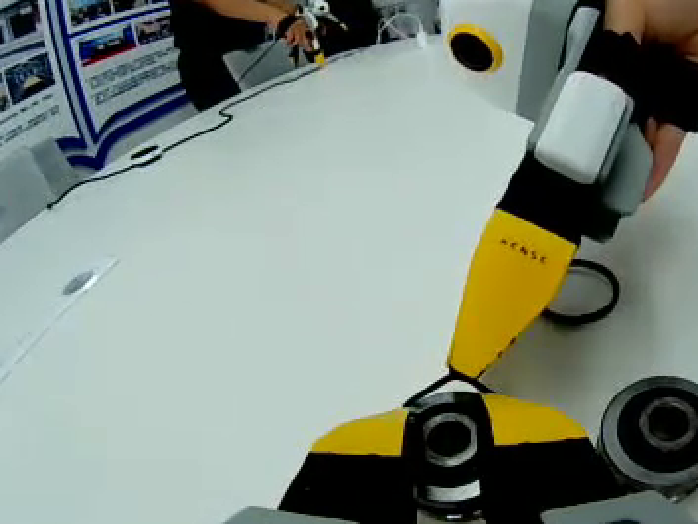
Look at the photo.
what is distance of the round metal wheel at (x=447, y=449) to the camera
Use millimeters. That's 110 mm.
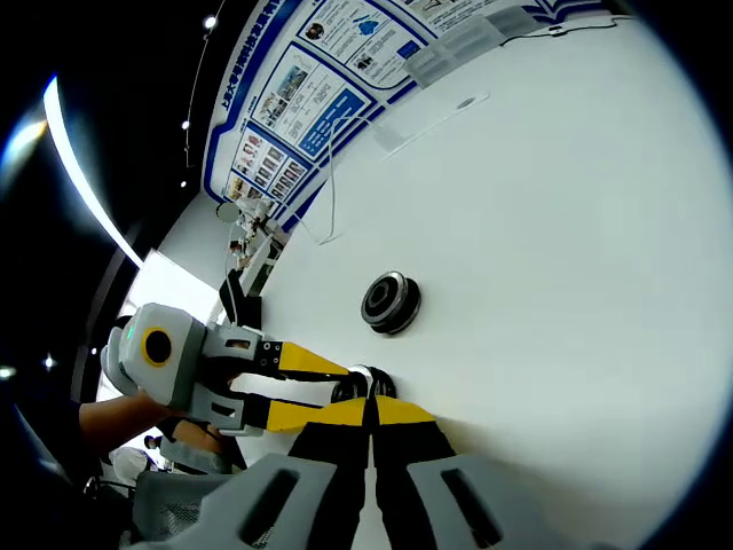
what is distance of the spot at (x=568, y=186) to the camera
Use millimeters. That's 105 mm.
